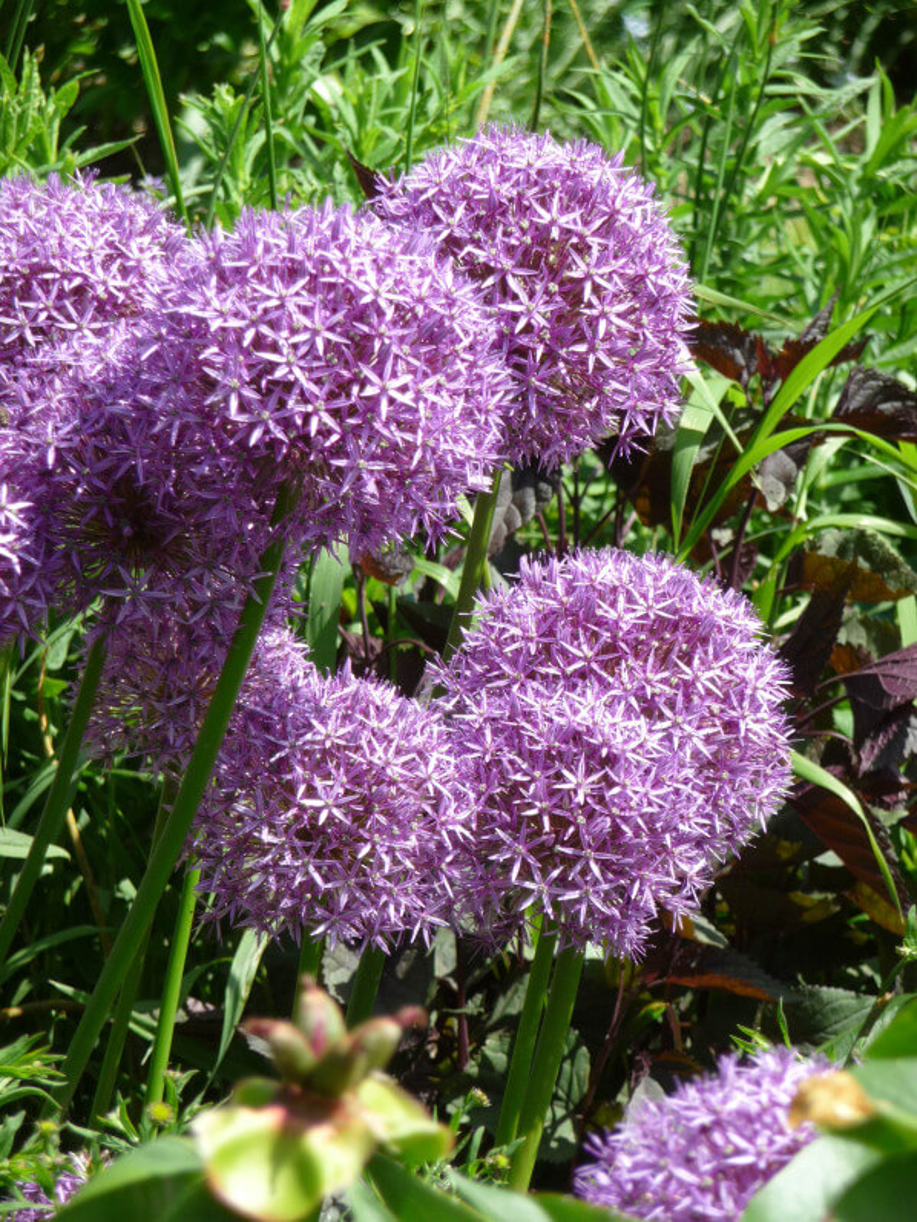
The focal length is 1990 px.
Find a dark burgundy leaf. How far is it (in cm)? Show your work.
Pixel: (818, 632)
Endpoints: (795, 686), (854, 560)
Span in the image = √((854 - 795)² + (686 - 560)²) = 139 px
Real span ≈ 6.3 cm
Depth = focal length · real span / span in the image = 1990 · 6.3 / 139 = 90.2 cm
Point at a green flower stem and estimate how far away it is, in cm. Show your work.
Pixel: (180, 816)
Endpoints: (65, 1106), (290, 494)
Span in the image = √((290 - 65)² + (1106 - 494)²) = 652 px
Real span ≈ 20.8 cm
Depth = focal length · real span / span in the image = 1990 · 20.8 / 652 = 63.5 cm
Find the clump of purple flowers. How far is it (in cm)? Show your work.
Pixel: (614, 741)
Endpoints: (583, 943), (641, 557)
Span in the image = √((641 - 583)² + (943 - 557)²) = 390 px
Real span ≈ 13.7 cm
Depth = focal length · real span / span in the image = 1990 · 13.7 / 390 = 69.9 cm
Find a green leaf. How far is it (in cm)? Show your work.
Pixel: (854, 807)
Endpoints: (798, 752), (903, 917)
Span in the image = √((903 - 798)² + (917 - 752)²) = 196 px
Real span ≈ 8.1 cm
Depth = focal length · real span / span in the image = 1990 · 8.1 / 196 = 82.2 cm
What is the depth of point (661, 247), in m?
0.746
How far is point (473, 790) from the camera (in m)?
0.683
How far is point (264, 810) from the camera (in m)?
0.676
